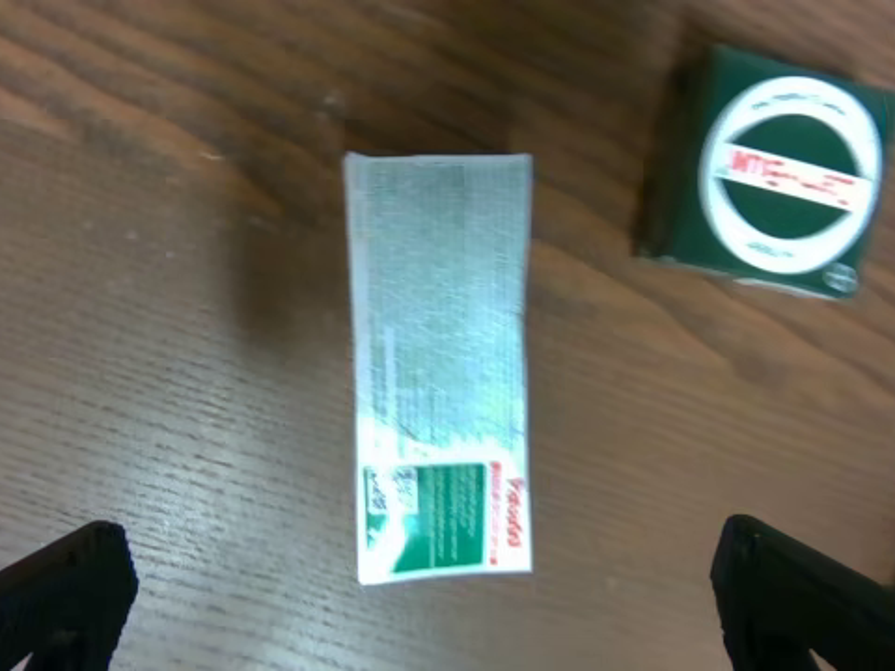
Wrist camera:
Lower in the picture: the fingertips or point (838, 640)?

point (838, 640)

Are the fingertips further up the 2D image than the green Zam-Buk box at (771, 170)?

no

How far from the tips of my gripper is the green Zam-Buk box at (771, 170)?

15.6 cm

